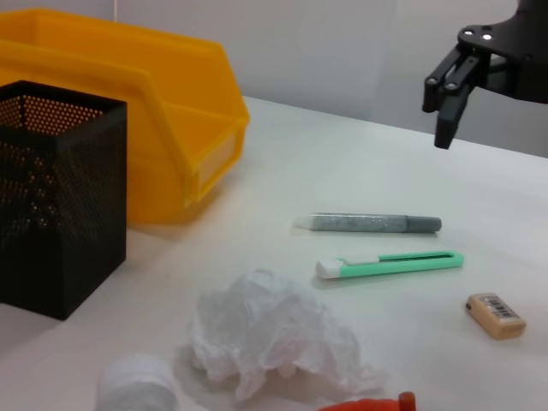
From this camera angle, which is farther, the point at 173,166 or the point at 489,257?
the point at 489,257

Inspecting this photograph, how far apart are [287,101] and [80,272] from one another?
54.8 cm

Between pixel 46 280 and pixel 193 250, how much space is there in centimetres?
11.3

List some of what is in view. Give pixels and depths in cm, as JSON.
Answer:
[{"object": "bottle cap", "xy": [137, 385], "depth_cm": 20.6}]

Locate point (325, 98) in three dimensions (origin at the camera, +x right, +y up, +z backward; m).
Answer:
(0.086, 0.164, -0.777)

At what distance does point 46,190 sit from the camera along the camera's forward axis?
10.24 inches

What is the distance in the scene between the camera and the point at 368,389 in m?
0.277

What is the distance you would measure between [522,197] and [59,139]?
47.7 cm

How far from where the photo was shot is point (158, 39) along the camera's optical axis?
17.96 inches

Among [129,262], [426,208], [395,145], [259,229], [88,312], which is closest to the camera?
[88,312]

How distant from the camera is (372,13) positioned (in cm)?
71.4

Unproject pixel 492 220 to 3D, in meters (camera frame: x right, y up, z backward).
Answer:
(0.211, -0.012, -0.493)

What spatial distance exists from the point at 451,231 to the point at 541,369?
0.167 meters

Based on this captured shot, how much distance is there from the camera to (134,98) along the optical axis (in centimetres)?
34.5

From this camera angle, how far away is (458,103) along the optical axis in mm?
261

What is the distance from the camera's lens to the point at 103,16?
2.484ft

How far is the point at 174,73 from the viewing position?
463 mm

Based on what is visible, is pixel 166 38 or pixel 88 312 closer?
pixel 88 312
